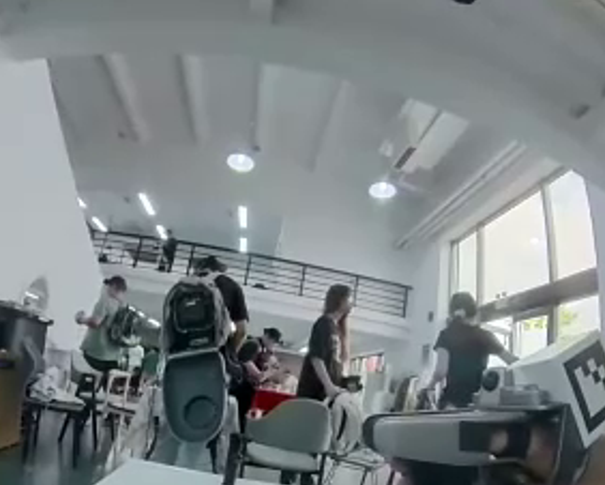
| camera depth of the spot at pixel [194, 355] | 5 ft |
| front-most of the spot at pixel [322, 430], the spot at pixel [447, 453] | The spot at pixel [447, 453] |
| larger camera distance the spot at pixel [28, 378] or the spot at pixel [494, 462] | The spot at pixel [28, 378] |
| range to the spot at pixel [3, 483] | 3 ft |
| depth of the spot at pixel [325, 52] | 6 ft |
